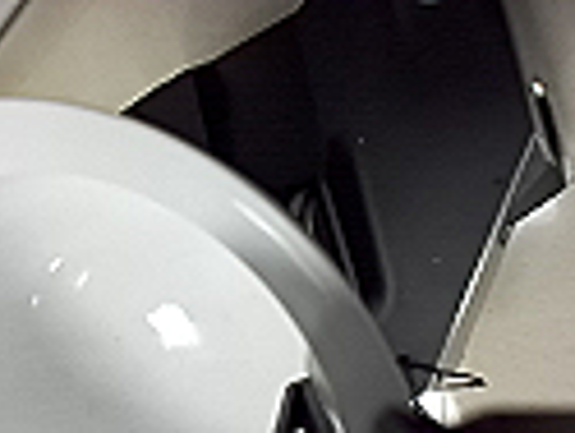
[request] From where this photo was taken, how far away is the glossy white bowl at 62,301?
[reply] 6.8 inches
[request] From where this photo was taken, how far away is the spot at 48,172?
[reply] 5.4 inches
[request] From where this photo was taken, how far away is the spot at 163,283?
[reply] 6.5 inches
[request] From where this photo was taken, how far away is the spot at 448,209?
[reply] 18.5 inches
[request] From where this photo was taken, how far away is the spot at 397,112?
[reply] 19.2 inches
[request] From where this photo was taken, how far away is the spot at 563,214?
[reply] 27.4 inches
